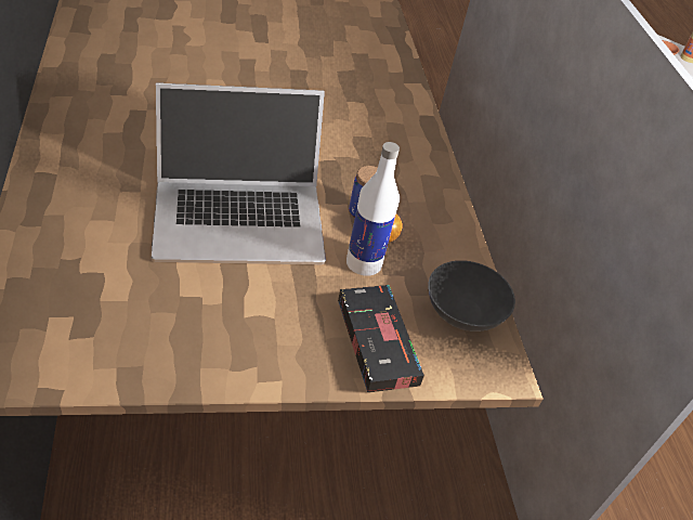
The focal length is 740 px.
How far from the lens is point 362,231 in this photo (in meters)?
1.444

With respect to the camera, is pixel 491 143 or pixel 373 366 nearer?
pixel 373 366

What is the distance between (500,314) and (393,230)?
280 mm

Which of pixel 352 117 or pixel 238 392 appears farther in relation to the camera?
pixel 352 117

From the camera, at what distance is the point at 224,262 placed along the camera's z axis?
148.6cm

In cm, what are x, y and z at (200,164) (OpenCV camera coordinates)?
(-32.1, -21.2, 161.2)

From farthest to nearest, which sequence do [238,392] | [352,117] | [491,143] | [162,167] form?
[491,143] → [352,117] → [162,167] → [238,392]

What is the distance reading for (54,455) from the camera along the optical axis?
2073 mm

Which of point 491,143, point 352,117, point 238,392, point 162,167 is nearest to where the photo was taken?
point 238,392

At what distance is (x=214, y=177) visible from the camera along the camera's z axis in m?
1.630

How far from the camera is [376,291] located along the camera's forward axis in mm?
1449

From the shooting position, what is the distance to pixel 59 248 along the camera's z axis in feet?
4.763

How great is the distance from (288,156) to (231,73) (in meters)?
0.476

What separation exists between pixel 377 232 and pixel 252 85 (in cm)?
73.0

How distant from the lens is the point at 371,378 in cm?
130.3

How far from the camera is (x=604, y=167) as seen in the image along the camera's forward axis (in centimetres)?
172.4

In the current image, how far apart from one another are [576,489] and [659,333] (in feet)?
1.725

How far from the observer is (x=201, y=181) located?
163.1 cm

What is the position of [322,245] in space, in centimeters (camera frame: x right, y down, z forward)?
(-5.1, -3.1, 155.0)

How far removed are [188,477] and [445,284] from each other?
1045 millimetres

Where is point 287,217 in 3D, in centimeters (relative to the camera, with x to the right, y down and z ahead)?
(-12.8, -9.3, 159.3)

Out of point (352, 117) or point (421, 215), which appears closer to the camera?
point (421, 215)

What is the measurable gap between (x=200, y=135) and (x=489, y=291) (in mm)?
694
